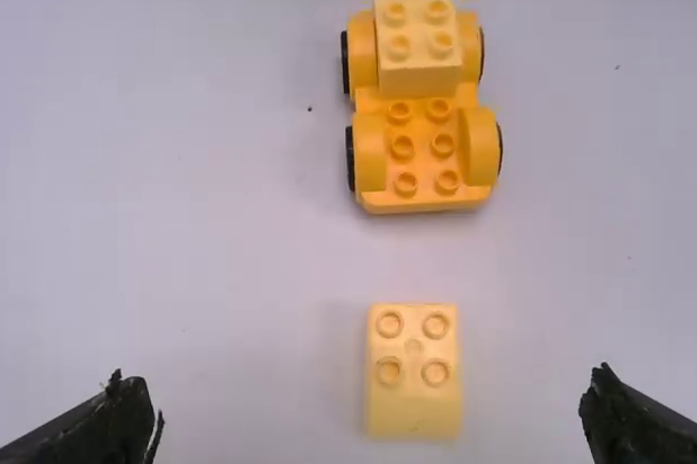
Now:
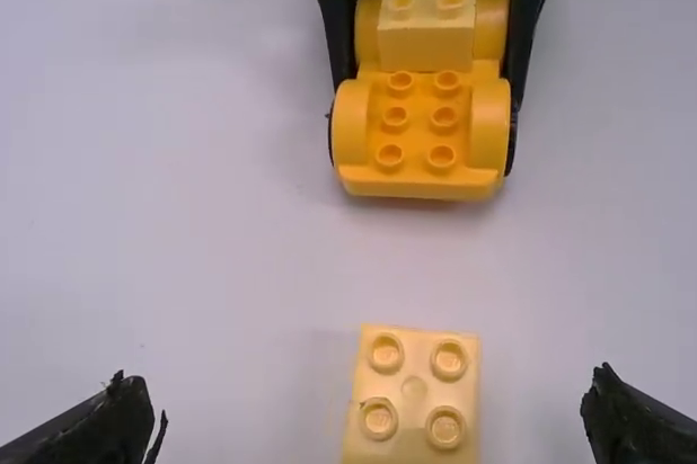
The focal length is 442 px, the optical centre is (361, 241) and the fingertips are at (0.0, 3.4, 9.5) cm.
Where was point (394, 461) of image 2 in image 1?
[401, 400]
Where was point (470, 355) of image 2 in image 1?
[452, 319]
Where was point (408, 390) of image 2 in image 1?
[408, 348]
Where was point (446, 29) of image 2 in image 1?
[440, 68]
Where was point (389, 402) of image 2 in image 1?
[396, 359]
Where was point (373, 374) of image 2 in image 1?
[381, 339]
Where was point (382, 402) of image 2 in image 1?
[392, 359]
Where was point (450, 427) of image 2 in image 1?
[440, 372]
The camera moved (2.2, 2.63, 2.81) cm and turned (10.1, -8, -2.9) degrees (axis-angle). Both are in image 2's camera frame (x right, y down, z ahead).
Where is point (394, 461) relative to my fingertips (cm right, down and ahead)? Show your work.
Same point in image 1: (401, 400)
Lens distortion: small
Without the rotation = (401, 400) rotated by (-10.1, 8, 2.9) degrees = (460, 504)
Disparity in x = 460 - 394 = 66 px
Pixels from centre = 460 - 361 = 99 px
Depth = (focal length × move right - pixels from centre × move ahead) / disparity = (442 × 2.2 - 99 × 2.81) / 66 = (972.4 - 278.19) / 66 = 694.21 / 66 = 10.5 cm
Right of the camera = (x - centre x) × depth / focal length = (394 - 361) × 10.5 / 442 = 0.8 cm
Down from the camera = (y - centre y) × depth / focal length = (461 - 241) × 10.5 / 442 = 5.2 cm
Offset = (right, down, depth) - fingertips = (0.8, 5.2, 10.5) - (0.0, 3.4, 9.5) = (0.8, 1.8, 1.0) cm
Would the fingertips close on that exact spot? no
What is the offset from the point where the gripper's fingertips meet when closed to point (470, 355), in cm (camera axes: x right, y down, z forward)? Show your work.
Same point in image 1: (452, 319)
Lens distortion: small
Without the rotation = (452, 319) rotated by (-10.1, 8, 2.9) degrees = (519, 415)
Disparity in y = 415 - 355 = 60 px
Pixels from centre = 415 - 241 = 174 px
Depth = (focal length × move down - pixels from centre × move ahead) / disparity = (442 × 2.63 - 174 × 2.81) / 60 = (1162.46 - 488.94) / 60 = 673.52 / 60 = 11.2 cm
Right of the camera = (x - centre x) × depth / focal length = (470 - 361) × 11.2 / 442 = 2.8 cm
Down from the camera = (y - centre y) × depth / focal length = (355 - 241) × 11.2 / 442 = 2.9 cm
Offset = (right, down, depth) - fingertips = (2.8, 2.9, 11.2) - (0.0, 3.4, 9.5) = (2.8, -0.5, 1.7) cm
Would the fingertips close on that exact spot? no
